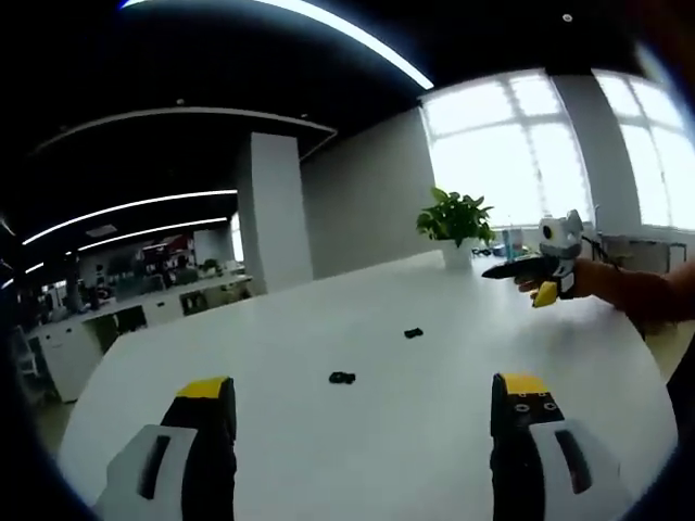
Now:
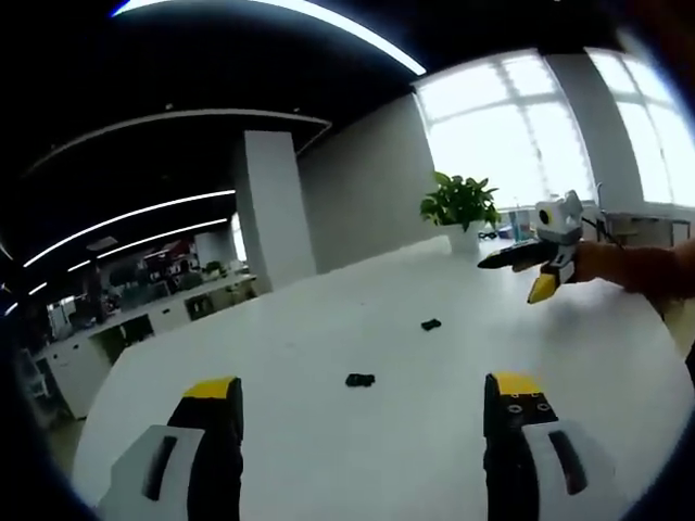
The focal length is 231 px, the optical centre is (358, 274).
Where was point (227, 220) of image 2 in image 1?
[227, 220]
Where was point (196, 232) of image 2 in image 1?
[195, 229]
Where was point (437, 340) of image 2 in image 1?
[421, 348]
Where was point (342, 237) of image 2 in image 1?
[339, 245]
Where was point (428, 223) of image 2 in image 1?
[423, 236]
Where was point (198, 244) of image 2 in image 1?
[196, 241]
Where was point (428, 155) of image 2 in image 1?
[430, 170]
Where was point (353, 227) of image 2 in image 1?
[351, 236]
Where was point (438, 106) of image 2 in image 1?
[443, 122]
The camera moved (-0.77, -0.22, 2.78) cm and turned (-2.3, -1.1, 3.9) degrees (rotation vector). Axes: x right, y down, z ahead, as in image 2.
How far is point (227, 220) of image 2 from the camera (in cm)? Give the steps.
Match in image 1: (227, 220)
Lens distortion: too large to triangulate
Estimated depth ≈ 487.3 cm
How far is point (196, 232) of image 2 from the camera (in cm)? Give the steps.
Match in image 1: (195, 229)
Lens distortion: too large to triangulate
Estimated depth ≈ 446.0 cm
